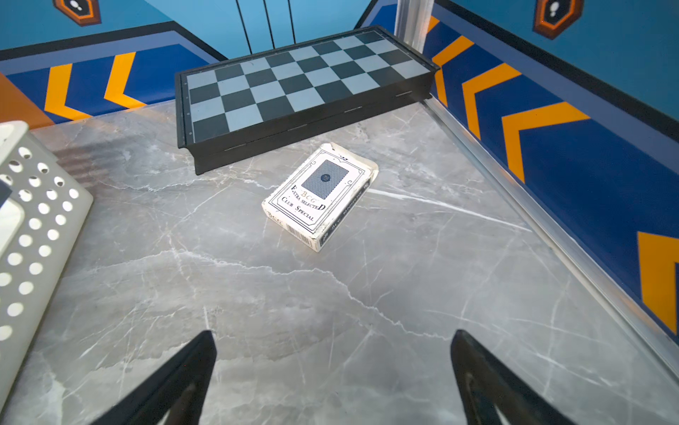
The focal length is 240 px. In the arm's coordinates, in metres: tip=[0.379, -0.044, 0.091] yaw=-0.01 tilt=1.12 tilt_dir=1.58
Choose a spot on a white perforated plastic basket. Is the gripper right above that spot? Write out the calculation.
White perforated plastic basket: pixel (60, 204)
Spot straight below the gripper: (339, 369)
Gap right in the picture ≈ -0.244 m
Gap up in the picture ≈ 0.111 m
Picture right, in the arm's axes = (cos(yaw), sin(yaw)) = (cos(-0.01), sin(-0.01)) = (1.000, -0.010)
Picture up, in the arm's axes = (-sin(yaw), cos(yaw)) = (0.010, 1.000)
Move = gap right · picture right + gap up · picture up = -0.244 · (1.000, -0.010) + 0.111 · (0.010, 1.000) = (-0.243, 0.113) m
Goal = tip + move = (0.379, -0.044) + (-0.243, 0.113) = (0.136, 0.069) m
Length of the move = √((-0.243)² + 0.113²) = 0.268 m
Lined up (within 0.02 m)? 0.268 ≥ 0.02, so no
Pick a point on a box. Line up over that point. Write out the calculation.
Box: pixel (309, 204)
Spot straight below the gripper: (339, 369)
Gap right in the picture ≈ -0.025 m
Gap up in the picture ≈ 0.116 m
Picture right, in the arm's axes = (cos(yaw), sin(yaw)) = (cos(-0.01), sin(-0.01)) = (1.000, -0.010)
Picture up, in the arm's axes = (-sin(yaw), cos(yaw)) = (0.010, 1.000)
Move = gap right · picture right + gap up · picture up = -0.025 · (1.000, -0.010) + 0.116 · (0.010, 1.000) = (-0.024, 0.116) m
Goal = tip + move = (0.379, -0.044) + (-0.024, 0.116) = (0.355, 0.072) m
Length of the move = √((-0.024)² + 0.116²) = 0.118 m
Lined up already (within 0.02 m)? 0.118 ≥ 0.02, so no
